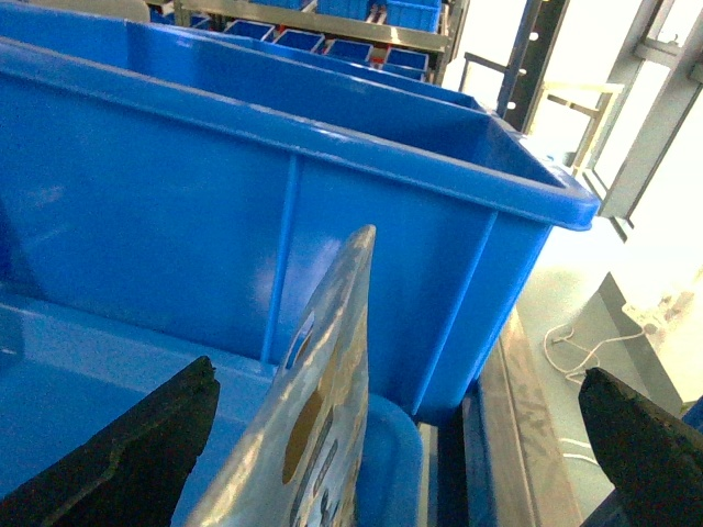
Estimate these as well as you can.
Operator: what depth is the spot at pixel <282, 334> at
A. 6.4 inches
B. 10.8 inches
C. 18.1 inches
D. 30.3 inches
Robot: B
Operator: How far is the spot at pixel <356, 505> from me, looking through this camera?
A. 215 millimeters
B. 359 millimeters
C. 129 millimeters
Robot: A
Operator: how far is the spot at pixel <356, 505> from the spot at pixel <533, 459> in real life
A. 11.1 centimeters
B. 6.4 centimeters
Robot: A
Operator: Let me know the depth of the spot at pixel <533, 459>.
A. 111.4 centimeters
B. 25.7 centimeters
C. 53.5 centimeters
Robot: B
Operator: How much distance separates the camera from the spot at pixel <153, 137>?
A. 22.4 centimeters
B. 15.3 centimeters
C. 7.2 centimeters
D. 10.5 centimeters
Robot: A
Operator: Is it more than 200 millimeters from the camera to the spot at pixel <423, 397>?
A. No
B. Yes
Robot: B
